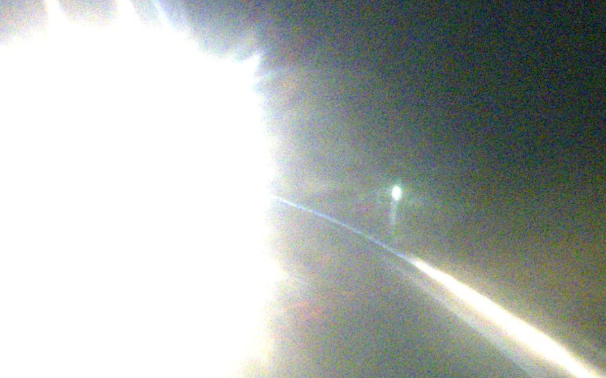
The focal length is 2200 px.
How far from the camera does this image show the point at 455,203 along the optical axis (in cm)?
4550

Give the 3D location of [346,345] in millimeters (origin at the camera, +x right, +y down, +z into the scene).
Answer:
(361, 1280, 18107)

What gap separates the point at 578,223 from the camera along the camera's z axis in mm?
32267

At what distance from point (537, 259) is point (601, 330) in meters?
11.6

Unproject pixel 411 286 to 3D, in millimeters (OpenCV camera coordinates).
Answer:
(1269, 1138, 25736)

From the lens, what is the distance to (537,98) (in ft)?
166

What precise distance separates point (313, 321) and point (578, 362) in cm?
371

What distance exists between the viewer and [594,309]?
21741mm

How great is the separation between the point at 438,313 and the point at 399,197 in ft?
78.9

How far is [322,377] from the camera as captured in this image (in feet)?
49.9

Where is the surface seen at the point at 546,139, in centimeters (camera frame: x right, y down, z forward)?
(560, -112, 5052)

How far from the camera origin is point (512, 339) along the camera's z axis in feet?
61.5

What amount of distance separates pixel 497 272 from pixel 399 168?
18579 mm

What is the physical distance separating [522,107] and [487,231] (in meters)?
16.7

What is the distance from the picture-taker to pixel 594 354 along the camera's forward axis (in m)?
16.1

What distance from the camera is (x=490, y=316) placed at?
70.7ft

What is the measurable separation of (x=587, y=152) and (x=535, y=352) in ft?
79.5

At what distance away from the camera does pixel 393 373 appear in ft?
51.9
